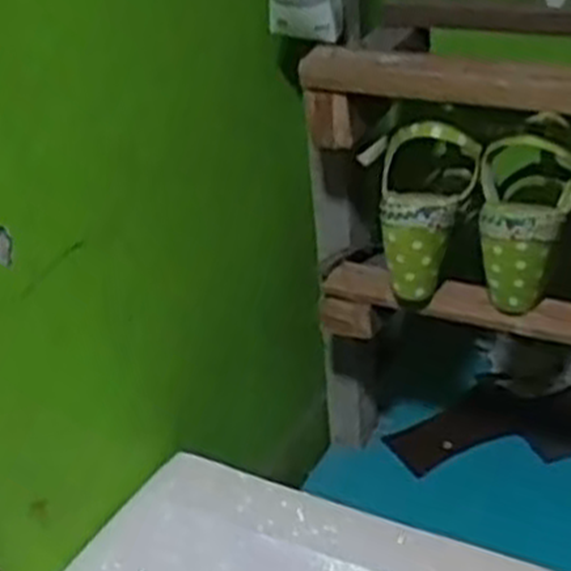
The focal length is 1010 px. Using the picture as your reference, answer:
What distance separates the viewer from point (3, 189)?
2.128 ft

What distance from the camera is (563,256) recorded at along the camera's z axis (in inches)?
40.14

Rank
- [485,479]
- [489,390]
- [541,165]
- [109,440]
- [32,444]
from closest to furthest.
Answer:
[32,444] < [109,440] < [541,165] < [485,479] < [489,390]

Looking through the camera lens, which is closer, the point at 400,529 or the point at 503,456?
the point at 400,529

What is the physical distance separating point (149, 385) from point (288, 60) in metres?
0.32

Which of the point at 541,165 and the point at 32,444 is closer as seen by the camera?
the point at 32,444

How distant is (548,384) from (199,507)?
1.726ft

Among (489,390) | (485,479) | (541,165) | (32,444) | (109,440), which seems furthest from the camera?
(489,390)

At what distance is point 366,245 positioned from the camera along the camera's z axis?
0.98m

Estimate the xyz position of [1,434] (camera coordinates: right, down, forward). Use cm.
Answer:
(-19.6, 10.3, 69.1)

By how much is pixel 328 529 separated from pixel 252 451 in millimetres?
237

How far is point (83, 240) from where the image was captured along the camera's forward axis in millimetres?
726

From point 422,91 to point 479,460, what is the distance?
439 mm

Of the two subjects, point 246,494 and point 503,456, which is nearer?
point 246,494

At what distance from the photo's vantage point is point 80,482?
76.4 cm

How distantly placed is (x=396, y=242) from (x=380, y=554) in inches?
9.81

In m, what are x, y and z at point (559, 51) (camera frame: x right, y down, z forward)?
(0.236, -0.201, 0.884)

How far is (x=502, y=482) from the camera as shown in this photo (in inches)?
40.26

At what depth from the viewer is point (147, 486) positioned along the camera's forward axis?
81.9 cm

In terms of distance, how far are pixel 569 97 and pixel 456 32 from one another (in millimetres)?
226

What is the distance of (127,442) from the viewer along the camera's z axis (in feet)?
2.67

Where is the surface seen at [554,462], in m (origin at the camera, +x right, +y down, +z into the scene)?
(0.280, 0.184, 1.045)

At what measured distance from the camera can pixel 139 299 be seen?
82.8cm
